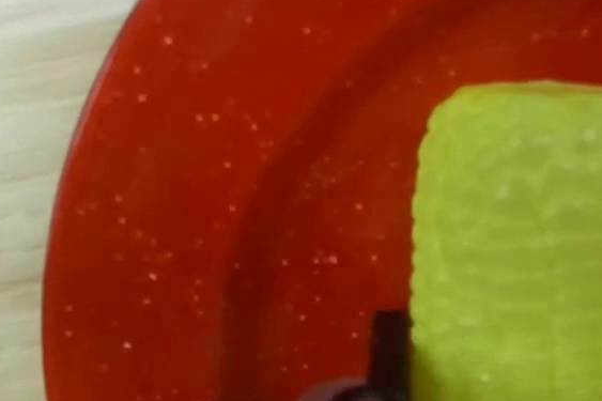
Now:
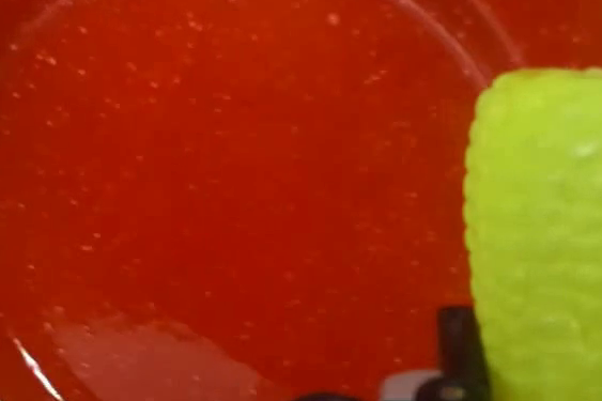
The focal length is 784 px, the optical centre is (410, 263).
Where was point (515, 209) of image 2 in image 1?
moved
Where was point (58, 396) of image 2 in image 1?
out of view
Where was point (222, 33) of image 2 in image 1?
hidden
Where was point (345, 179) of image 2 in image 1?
out of view
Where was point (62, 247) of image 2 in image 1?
out of view
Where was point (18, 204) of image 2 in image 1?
out of view
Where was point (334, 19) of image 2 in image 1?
out of view
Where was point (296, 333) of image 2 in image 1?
out of view
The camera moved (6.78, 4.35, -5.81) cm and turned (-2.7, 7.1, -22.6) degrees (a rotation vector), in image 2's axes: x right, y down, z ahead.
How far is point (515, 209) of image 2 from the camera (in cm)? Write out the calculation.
Match in image 1: it moved, so can't triangulate
Depth ≈ 13.5 cm
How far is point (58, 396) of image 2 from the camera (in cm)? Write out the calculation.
Match in image 1: out of view, so can't triangulate
Depth ≈ 25.2 cm
